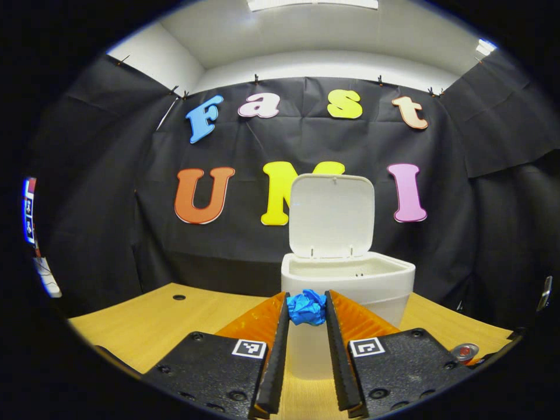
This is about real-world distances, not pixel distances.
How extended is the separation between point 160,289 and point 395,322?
0.794 m

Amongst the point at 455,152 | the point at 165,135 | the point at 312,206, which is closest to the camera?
the point at 312,206

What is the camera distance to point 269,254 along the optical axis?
0.707 metres

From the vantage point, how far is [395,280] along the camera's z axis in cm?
17.3

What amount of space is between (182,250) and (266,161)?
0.577m

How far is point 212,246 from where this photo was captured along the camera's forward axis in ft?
2.398

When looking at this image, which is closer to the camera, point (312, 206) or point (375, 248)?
point (312, 206)

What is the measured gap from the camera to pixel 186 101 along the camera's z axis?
863mm

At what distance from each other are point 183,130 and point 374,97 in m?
1.053

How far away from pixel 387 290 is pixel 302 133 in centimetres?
77.5

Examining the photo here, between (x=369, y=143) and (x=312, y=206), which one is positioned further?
(x=369, y=143)

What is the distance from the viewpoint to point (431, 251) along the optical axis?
0.590 metres

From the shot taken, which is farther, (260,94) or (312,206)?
(260,94)

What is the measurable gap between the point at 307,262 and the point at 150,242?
0.791m

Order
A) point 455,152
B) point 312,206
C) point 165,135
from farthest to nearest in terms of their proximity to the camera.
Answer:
point 165,135
point 455,152
point 312,206

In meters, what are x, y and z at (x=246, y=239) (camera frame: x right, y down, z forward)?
(-0.135, 0.131, 0.726)

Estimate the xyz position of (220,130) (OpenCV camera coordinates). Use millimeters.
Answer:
(-306, -440, 815)

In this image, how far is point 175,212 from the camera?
762mm

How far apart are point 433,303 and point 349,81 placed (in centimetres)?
128.5

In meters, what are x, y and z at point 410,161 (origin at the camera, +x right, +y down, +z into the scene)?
(0.563, -0.251, 0.648)

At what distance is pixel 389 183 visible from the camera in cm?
65.8

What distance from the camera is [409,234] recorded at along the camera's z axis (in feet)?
2.075

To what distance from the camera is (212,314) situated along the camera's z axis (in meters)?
0.471
